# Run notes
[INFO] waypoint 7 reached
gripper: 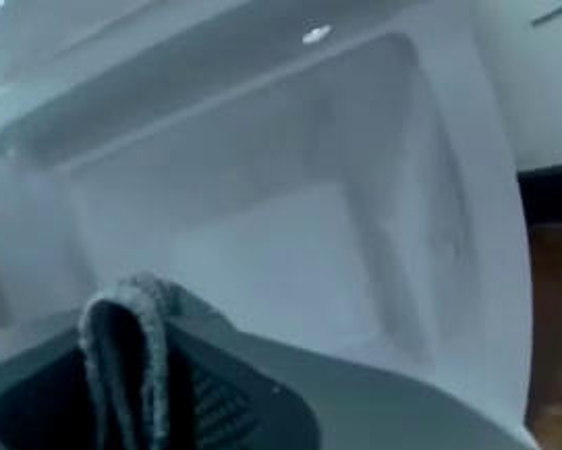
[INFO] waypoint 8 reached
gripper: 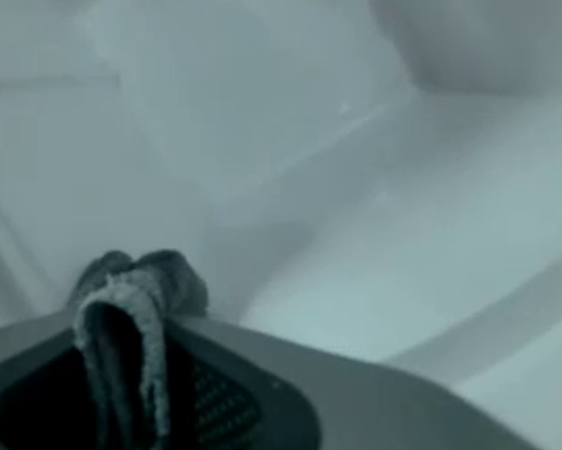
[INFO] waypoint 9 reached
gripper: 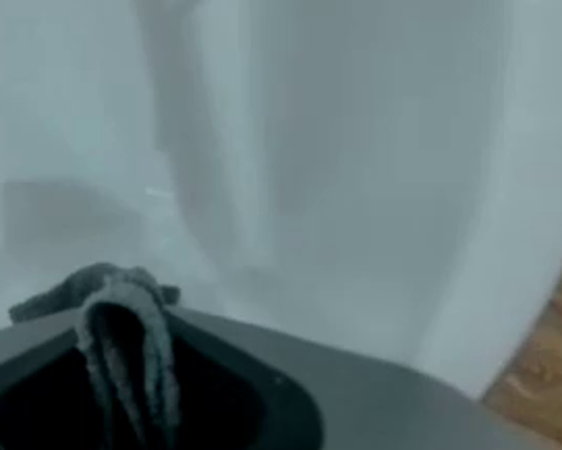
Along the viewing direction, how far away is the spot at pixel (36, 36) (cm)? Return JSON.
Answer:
{"value_cm": 11.3}
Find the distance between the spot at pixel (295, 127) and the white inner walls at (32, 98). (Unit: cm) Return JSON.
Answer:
{"value_cm": 16.4}
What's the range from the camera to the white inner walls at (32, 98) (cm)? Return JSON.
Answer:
{"value_cm": 13.0}
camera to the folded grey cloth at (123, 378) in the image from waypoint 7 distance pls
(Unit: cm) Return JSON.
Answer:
{"value_cm": 9.1}
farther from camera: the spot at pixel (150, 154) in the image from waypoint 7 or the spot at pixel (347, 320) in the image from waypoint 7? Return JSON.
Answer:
{"value": "spot at pixel (347, 320) in the image from waypoint 7"}
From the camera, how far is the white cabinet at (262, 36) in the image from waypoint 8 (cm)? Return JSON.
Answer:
{"value_cm": 19.8}
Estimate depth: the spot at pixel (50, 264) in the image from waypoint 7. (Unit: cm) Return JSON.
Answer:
{"value_cm": 16.7}
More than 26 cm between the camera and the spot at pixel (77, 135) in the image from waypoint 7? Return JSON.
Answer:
{"value": false}
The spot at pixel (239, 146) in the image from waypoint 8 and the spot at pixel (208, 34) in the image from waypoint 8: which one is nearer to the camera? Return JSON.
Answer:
{"value": "spot at pixel (208, 34) in the image from waypoint 8"}
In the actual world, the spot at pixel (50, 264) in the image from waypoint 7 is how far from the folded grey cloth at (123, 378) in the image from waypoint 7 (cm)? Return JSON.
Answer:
{"value_cm": 12.5}
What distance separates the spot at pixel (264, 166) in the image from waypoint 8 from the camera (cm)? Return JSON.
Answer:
{"value_cm": 24.0}
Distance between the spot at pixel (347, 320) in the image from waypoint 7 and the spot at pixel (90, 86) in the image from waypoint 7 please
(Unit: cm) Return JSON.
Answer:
{"value_cm": 36.7}
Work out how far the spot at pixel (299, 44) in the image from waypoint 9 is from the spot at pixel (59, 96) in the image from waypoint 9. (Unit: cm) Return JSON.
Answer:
{"value_cm": 14.7}
